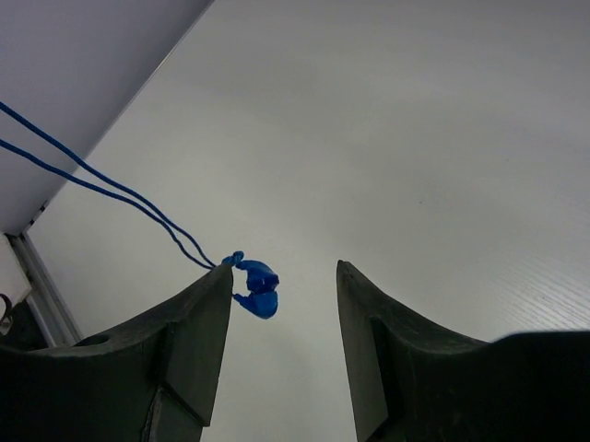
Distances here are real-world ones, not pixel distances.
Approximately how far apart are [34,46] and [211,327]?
641 mm

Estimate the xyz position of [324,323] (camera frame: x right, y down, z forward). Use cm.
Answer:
(2.5, 8.9, 32.4)

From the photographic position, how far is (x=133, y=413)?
62mm

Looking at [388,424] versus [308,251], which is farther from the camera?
[308,251]

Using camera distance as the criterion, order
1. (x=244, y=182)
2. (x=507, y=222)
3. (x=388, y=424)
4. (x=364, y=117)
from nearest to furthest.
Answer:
(x=388, y=424) → (x=507, y=222) → (x=364, y=117) → (x=244, y=182)

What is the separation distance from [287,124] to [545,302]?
1.028ft

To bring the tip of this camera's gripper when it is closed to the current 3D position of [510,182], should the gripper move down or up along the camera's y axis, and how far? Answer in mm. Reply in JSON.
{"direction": "up", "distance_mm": 54}

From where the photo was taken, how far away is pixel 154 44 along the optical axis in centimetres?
65.0

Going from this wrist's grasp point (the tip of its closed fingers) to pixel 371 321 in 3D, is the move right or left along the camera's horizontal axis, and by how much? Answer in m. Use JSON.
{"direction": "right", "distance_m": 0.023}

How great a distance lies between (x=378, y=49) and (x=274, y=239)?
0.833ft

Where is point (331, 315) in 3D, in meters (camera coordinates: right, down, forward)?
(0.031, 0.082, 0.325)

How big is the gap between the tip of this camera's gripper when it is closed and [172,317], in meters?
0.065

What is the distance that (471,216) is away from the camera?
30.7 centimetres

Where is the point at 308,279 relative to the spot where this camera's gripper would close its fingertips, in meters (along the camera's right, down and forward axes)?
(0.016, 0.034, 0.198)

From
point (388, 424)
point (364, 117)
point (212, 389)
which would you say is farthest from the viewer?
point (364, 117)

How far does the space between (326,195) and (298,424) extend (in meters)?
0.211

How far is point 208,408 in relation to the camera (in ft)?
0.351

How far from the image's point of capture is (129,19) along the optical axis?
607 mm

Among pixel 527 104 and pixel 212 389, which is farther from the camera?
pixel 527 104

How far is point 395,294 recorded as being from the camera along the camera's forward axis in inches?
12.16

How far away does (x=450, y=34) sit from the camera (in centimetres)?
38.8

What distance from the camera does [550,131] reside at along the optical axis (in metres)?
0.306

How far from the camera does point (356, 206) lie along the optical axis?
13.99 inches

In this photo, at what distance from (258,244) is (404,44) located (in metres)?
0.277

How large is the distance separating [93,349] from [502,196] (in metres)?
0.320

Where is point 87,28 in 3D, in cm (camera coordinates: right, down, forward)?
(-33.4, -31.2, 57.3)

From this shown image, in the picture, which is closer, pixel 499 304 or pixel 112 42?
pixel 499 304
